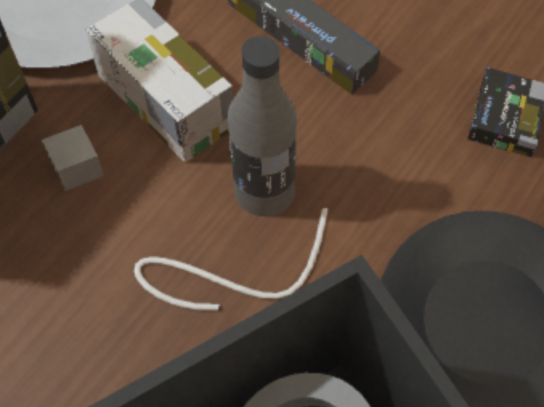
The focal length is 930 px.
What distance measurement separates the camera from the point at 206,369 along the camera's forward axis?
674 mm

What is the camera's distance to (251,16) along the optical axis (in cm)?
105.7

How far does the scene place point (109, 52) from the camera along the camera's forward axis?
947mm

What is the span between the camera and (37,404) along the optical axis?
865 mm

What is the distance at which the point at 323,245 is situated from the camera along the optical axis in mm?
935

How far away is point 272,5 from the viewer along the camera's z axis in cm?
102.5

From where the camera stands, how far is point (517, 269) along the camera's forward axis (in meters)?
0.92

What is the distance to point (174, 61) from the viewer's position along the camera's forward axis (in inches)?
37.11

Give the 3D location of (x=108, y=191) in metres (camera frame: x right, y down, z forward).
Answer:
(-0.157, -0.011, 0.965)

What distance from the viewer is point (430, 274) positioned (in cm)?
91.2
